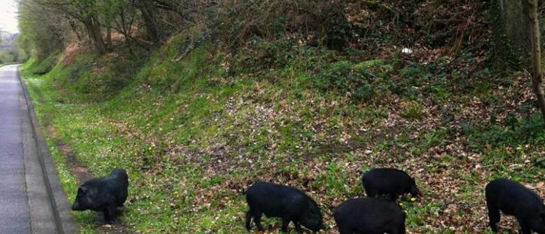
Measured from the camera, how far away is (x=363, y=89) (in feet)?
41.2

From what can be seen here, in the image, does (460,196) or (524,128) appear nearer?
(460,196)

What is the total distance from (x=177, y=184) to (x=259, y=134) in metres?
2.34

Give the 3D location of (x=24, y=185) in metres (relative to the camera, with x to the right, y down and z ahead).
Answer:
(-4.83, 1.33, 10.37)

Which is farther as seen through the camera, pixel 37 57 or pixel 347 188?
pixel 37 57

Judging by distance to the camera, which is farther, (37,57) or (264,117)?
(37,57)

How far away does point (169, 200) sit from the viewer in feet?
30.7

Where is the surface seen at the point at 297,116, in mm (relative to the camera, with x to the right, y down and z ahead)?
(547, -5, 12174)

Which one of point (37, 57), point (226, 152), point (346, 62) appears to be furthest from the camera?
point (37, 57)

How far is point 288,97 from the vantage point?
13.2 meters

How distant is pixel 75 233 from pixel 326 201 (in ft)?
12.3

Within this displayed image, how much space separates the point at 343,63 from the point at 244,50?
4015mm

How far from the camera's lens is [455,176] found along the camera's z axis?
879 centimetres

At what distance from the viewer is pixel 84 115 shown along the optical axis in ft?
64.2

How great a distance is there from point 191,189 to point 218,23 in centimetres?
1015

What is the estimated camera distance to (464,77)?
41.6 feet

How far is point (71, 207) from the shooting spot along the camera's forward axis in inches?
347

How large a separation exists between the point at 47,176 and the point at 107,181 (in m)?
3.21

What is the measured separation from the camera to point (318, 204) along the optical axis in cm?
835

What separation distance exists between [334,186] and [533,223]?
327 cm

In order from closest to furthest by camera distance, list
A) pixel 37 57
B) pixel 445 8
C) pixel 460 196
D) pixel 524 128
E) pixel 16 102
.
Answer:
pixel 460 196, pixel 524 128, pixel 445 8, pixel 16 102, pixel 37 57

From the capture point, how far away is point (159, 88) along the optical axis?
19.2m

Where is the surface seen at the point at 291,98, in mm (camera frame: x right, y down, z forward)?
(447, -437, 13067)
